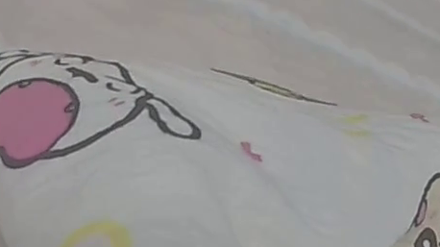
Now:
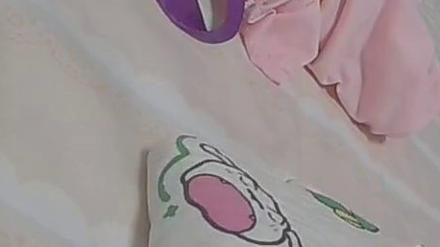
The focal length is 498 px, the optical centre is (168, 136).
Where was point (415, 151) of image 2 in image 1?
out of view
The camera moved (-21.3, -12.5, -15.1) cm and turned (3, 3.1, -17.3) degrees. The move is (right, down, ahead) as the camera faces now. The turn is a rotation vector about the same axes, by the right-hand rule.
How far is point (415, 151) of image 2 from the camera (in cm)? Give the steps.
Same point in image 1: out of view, so can't triangulate
Estimated depth ≈ 41.8 cm
